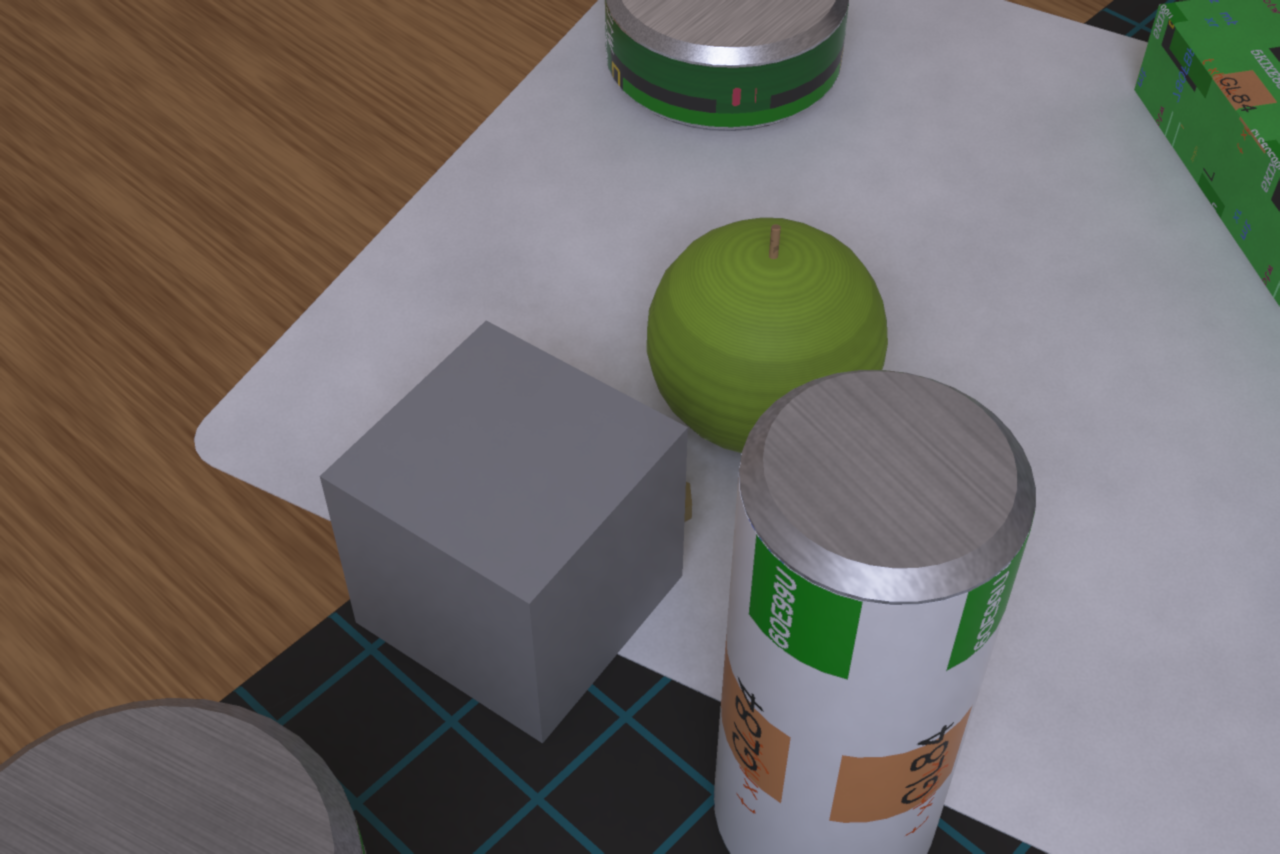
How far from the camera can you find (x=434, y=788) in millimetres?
388

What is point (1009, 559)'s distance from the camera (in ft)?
0.893

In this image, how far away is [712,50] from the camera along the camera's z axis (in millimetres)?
523

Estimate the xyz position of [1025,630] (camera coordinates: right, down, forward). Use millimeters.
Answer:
(102, 54, 417)

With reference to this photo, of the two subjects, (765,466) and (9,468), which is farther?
(9,468)

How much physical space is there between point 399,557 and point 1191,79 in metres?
0.317

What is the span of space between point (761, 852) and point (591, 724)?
0.207ft

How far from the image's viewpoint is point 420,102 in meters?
1.772

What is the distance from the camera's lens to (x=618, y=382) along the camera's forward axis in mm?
473

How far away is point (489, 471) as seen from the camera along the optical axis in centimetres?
37.2

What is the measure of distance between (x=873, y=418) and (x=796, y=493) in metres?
0.023

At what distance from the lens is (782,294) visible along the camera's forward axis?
1.352 ft

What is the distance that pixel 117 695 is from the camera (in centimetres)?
128.0

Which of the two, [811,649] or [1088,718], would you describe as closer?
[811,649]

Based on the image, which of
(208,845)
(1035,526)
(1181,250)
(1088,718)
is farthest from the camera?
(1181,250)

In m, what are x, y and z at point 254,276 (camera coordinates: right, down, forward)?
(-0.389, -0.152, 1.593)

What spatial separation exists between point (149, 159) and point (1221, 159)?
1.411 metres
